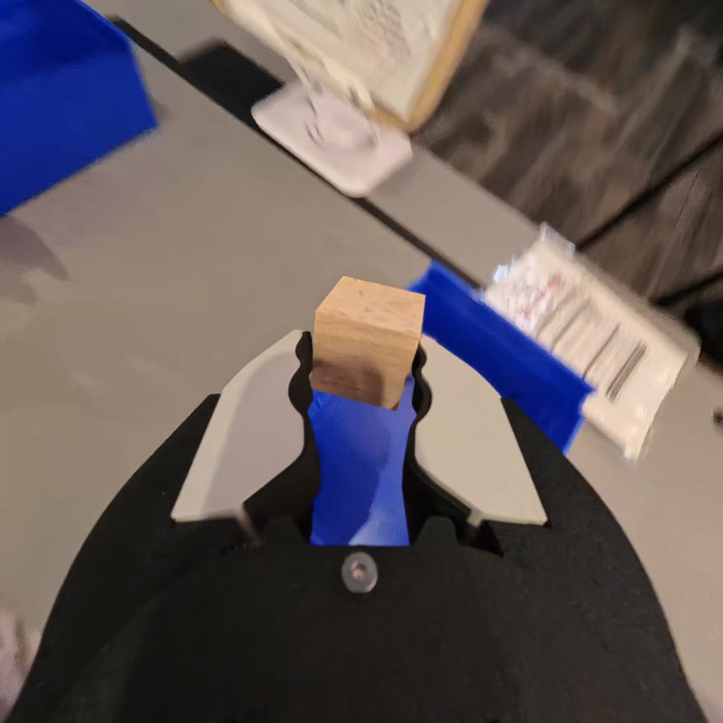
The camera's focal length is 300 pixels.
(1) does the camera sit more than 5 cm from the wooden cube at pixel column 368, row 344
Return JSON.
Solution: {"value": true}
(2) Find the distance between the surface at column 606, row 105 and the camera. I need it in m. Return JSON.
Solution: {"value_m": 1.898}
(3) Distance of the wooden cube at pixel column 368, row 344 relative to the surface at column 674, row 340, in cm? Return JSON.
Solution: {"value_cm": 59.3}
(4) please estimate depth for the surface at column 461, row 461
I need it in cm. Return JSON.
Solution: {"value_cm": 7.2}
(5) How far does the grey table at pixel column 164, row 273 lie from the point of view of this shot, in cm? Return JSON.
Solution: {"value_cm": 38.3}
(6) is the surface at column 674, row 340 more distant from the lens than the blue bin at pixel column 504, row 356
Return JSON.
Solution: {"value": true}
